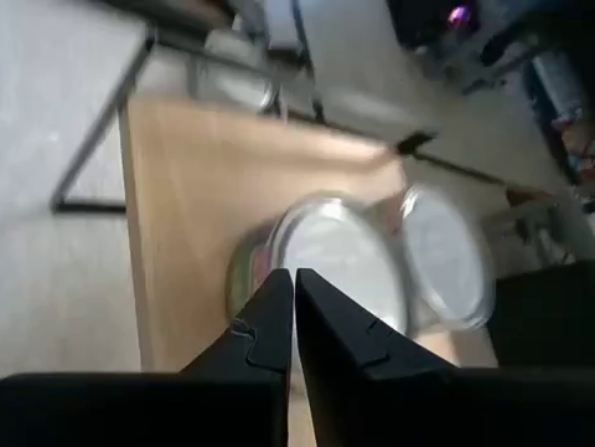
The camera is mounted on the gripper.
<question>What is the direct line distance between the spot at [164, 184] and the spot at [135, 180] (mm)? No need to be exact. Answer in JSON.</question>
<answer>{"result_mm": 12}</answer>
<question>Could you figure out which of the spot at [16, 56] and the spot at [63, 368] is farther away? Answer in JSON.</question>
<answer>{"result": "spot at [16, 56]"}</answer>
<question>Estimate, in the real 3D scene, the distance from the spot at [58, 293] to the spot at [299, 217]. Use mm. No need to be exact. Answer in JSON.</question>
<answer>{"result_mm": 200}</answer>
